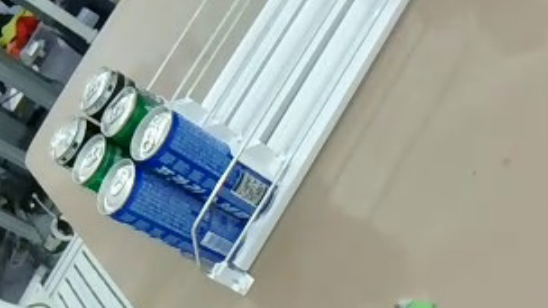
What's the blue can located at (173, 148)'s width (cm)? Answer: About 5.1 centimetres, judging by the image.
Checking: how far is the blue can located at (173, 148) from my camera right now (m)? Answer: The depth is 0.531 metres.
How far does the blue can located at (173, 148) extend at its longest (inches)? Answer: 5.2 inches or so.
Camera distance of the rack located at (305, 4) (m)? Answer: Looks like 0.724 metres.
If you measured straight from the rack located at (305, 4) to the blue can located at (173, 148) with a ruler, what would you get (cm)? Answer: 28.1 centimetres or so.
